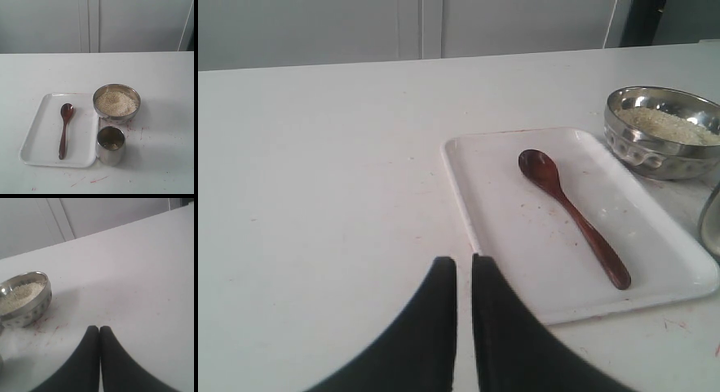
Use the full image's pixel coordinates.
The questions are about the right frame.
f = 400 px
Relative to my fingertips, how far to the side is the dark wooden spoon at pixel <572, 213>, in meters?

The arm's lateral step to align the jaws with the dark wooden spoon at pixel <572, 213> is 0.121 meters to the right.

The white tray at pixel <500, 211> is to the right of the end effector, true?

yep

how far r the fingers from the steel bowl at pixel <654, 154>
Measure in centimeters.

Distance from the claw tips to the steel bowl at pixel <654, 154> is estimated at 41.3 centimeters.

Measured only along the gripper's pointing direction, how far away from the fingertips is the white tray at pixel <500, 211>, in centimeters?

Depth-wise, along the approach, the white tray at pixel <500, 211> lies in front of the fingers by 29.1 centimeters.

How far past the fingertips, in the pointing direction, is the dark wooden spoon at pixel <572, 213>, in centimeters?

Measured along the approach axis, the fingertips are short of the dark wooden spoon at pixel <572, 213> by 28.9 centimeters.

